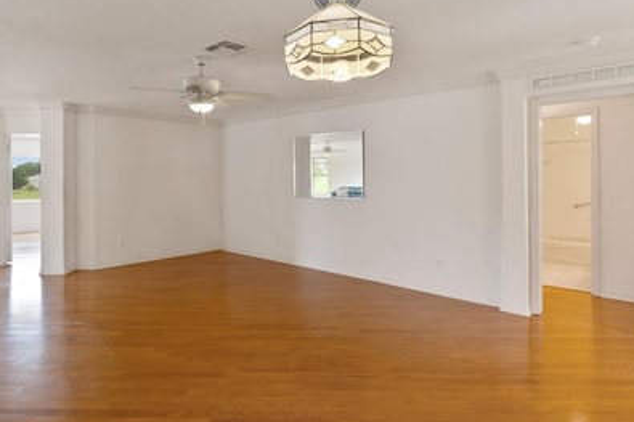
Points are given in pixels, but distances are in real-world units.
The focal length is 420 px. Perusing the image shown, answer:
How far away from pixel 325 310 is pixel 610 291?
11.3 ft

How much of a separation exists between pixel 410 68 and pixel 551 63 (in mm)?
1283

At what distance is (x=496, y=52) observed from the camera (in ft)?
12.8

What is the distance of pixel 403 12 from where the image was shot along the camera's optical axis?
2.81 metres

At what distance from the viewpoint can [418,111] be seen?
5416mm

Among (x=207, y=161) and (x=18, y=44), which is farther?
(x=207, y=161)

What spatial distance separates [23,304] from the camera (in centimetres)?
452

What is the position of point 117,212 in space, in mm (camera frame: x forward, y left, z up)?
(6581, 3298, -17)

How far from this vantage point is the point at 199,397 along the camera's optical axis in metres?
2.73

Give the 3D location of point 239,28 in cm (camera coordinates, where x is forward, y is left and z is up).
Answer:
(295, 58, 135)

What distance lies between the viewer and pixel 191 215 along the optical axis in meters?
7.74

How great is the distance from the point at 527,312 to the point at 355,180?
8.76ft

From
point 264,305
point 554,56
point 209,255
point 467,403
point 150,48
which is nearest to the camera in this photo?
point 467,403

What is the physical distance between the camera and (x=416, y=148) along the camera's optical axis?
5475 millimetres

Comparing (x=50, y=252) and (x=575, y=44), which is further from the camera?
(x=50, y=252)

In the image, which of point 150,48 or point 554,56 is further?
point 554,56

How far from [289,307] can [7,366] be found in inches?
104

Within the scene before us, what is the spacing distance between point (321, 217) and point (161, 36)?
13.3 feet

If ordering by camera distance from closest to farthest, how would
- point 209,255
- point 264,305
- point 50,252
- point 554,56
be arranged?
point 554,56
point 264,305
point 50,252
point 209,255

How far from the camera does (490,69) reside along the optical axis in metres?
4.51

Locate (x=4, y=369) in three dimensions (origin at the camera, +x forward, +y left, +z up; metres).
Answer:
(2.96, 2.33, -1.17)

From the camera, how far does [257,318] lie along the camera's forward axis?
14.1ft

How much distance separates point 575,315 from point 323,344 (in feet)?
9.22
